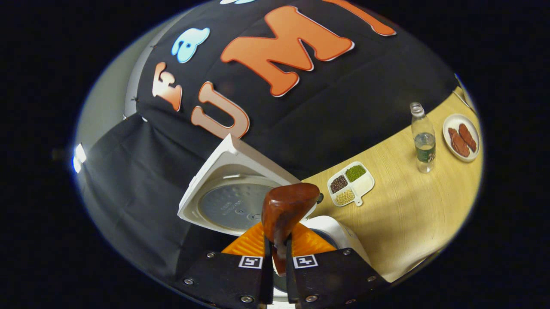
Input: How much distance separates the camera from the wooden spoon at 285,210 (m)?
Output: Its depth is about 0.075 m.
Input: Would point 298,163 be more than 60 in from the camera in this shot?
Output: Nope
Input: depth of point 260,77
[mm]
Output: Estimated at 391 mm.
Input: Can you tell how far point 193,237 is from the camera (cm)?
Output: The camera is 60.8 cm from point 193,237.
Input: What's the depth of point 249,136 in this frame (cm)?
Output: About 60.8 cm from the camera.
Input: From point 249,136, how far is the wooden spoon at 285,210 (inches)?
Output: Approximately 22.3 in.
